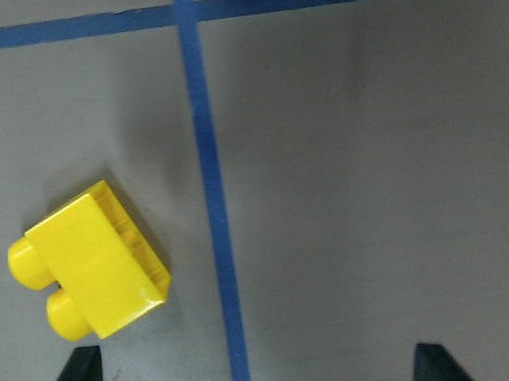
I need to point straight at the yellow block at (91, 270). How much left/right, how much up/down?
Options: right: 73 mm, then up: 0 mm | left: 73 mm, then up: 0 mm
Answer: left: 73 mm, then up: 0 mm
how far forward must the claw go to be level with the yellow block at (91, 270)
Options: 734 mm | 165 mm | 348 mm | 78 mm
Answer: 78 mm
